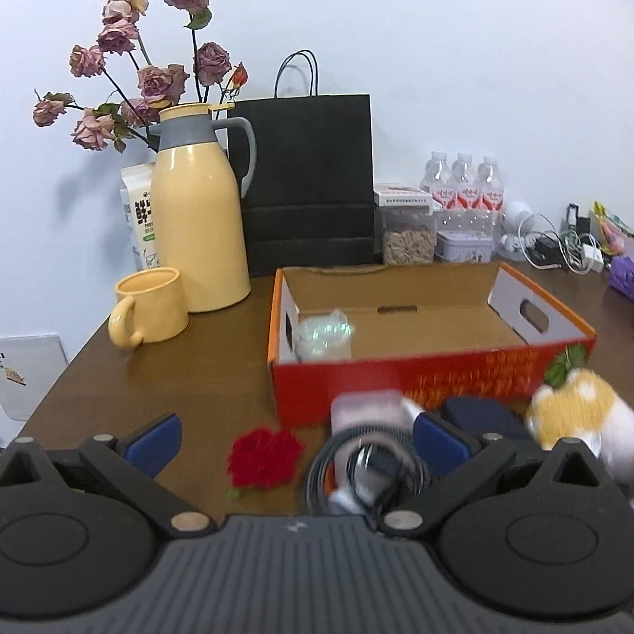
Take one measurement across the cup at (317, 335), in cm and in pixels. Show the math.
True span ~ 5.8 cm
Edge pixels: (294, 337), (352, 334)
Span in pixels = sqrt((352 - 294)**2 + (337 - 334)**2) = 58 px
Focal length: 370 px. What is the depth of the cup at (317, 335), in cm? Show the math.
Depth = focal length * true span / span in pixels = 370 * 5.8 / 58 = 37.0 cm
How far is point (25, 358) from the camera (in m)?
0.875
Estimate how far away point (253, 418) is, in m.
0.328
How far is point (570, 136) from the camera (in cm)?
62.2
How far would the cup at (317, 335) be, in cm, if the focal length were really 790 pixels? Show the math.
Depth = focal length * true span / span in pixels = 790 * 5.8 / 58 = 79.0 cm
